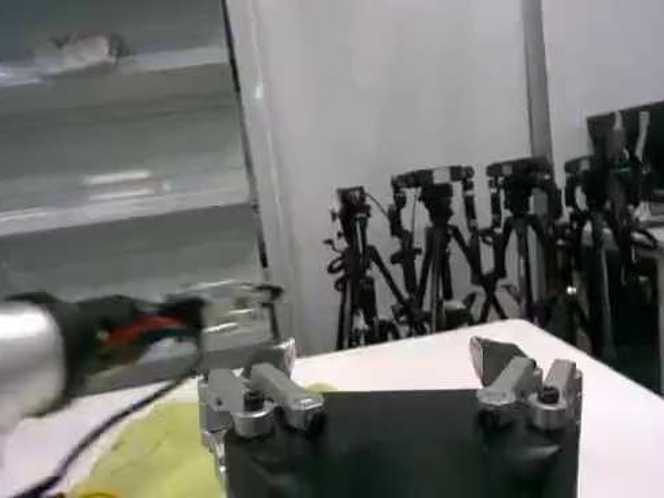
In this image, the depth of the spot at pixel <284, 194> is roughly 67in.
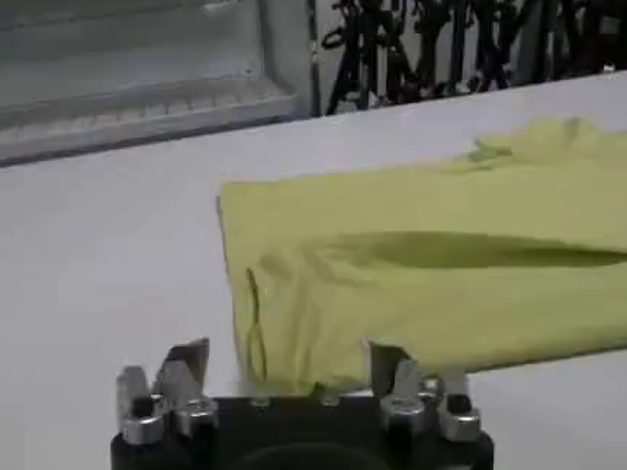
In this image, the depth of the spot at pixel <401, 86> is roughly 47in.
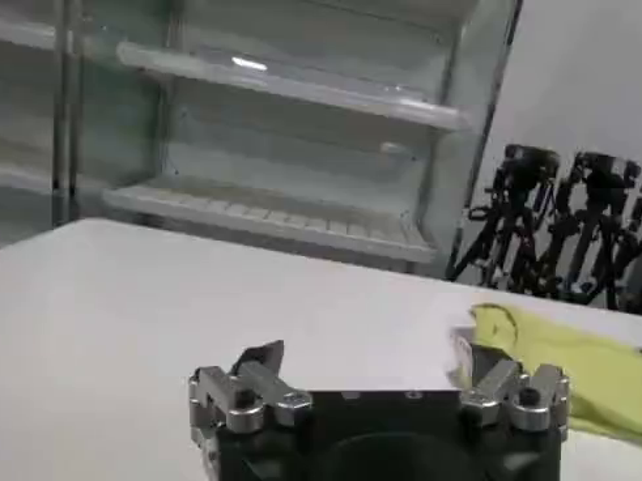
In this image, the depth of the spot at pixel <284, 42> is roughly 57in.
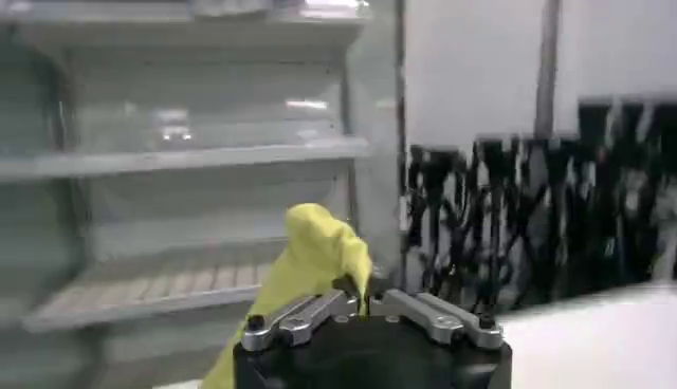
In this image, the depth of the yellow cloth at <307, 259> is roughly 10in.
